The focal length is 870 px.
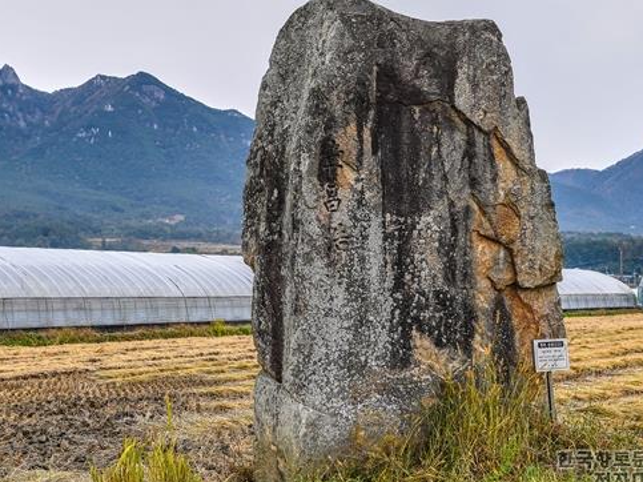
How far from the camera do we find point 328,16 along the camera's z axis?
7.21m

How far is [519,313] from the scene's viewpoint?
748 centimetres

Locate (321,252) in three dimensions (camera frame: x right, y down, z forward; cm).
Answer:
(0, 9, 670)

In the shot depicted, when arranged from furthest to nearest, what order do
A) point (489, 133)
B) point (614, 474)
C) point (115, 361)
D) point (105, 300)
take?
point (105, 300) > point (115, 361) > point (489, 133) > point (614, 474)

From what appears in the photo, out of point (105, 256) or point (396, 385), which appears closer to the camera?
point (396, 385)

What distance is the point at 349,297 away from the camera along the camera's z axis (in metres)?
6.72

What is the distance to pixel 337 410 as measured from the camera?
6.58 meters

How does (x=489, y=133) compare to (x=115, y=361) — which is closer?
(x=489, y=133)

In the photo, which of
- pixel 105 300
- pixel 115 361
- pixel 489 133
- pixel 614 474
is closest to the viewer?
pixel 614 474

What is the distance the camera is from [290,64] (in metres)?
7.68

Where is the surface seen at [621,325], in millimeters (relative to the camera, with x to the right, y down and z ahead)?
(11987, 3384, 34419)

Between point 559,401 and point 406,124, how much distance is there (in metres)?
5.76

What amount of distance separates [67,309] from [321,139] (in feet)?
83.3

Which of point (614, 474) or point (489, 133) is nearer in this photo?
point (614, 474)

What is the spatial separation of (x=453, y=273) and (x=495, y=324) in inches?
23.6

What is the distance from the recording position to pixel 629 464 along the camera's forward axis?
6.46m

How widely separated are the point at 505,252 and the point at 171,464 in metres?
3.40

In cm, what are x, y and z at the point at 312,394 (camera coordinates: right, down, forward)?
(-7, 117, 663)

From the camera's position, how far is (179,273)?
119 feet

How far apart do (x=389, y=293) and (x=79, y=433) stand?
5.50 metres

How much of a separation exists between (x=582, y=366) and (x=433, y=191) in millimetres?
10758

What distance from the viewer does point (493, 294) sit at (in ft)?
24.0

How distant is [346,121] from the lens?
6899 millimetres
